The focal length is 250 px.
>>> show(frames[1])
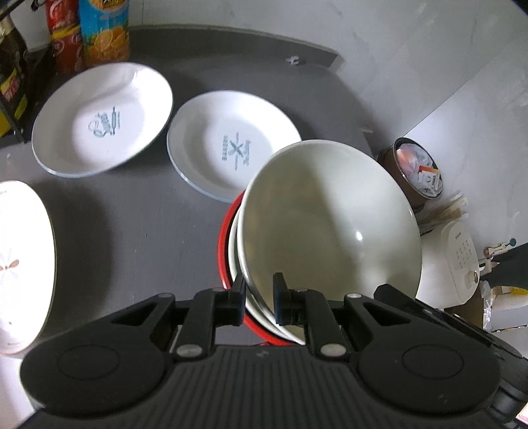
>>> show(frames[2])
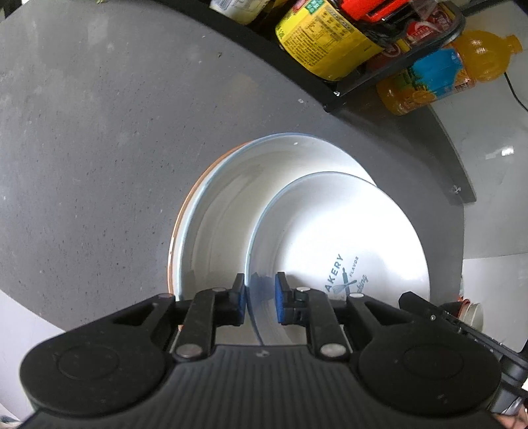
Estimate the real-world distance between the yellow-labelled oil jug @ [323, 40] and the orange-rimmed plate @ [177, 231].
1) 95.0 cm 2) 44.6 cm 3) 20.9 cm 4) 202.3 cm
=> 3) 20.9 cm
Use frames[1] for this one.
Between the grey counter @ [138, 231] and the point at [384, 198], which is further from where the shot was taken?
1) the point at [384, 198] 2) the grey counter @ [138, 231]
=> 2) the grey counter @ [138, 231]
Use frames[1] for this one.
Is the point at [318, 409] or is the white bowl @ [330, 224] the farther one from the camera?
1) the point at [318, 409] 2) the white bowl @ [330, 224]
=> 2) the white bowl @ [330, 224]
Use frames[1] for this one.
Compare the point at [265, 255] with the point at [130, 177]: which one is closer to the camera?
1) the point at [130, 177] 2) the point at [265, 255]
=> 2) the point at [265, 255]
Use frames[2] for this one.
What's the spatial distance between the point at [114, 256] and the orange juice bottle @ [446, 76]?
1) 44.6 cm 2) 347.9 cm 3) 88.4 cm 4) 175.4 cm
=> 1) 44.6 cm
